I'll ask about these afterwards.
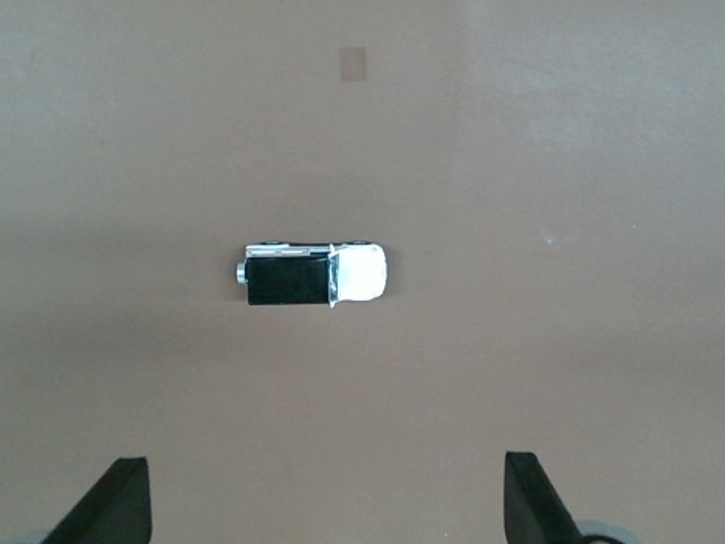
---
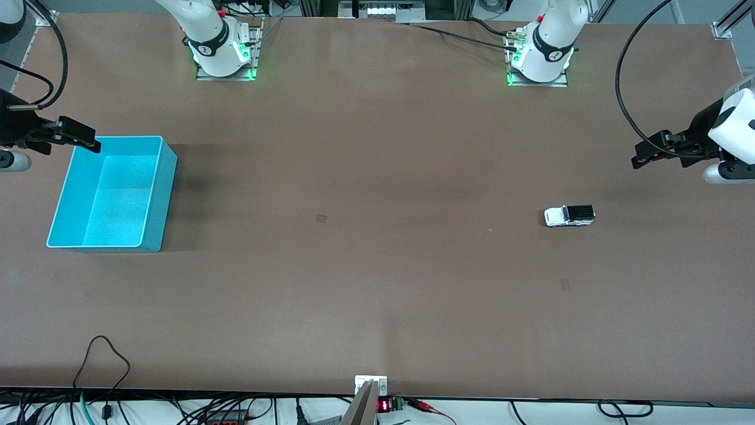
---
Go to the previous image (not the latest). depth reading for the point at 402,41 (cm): 51.8
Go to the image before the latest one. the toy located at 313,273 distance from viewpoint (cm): 52.9
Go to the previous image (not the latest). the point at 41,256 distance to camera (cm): 55.4
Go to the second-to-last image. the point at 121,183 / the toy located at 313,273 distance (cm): 19.4
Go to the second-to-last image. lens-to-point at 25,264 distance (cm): 55.6
